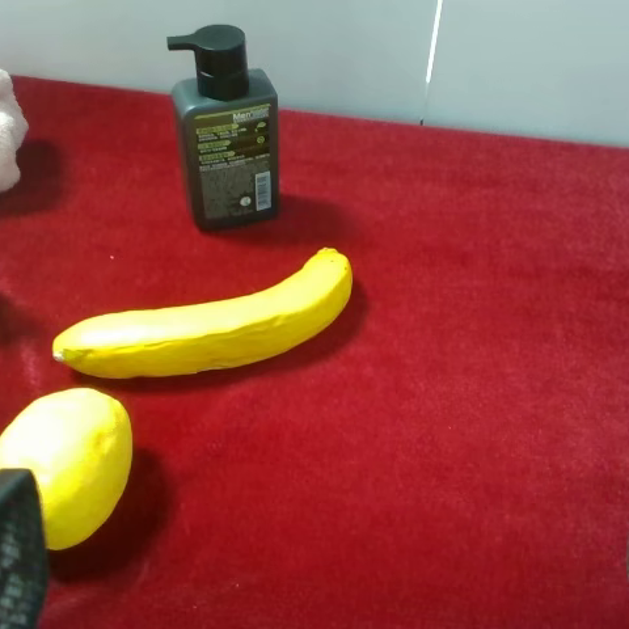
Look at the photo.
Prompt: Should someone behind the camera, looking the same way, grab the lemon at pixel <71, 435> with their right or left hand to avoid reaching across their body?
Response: left

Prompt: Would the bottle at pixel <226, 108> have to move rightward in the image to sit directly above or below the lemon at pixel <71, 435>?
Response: no

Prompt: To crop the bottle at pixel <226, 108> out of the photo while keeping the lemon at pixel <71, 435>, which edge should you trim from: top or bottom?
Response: top

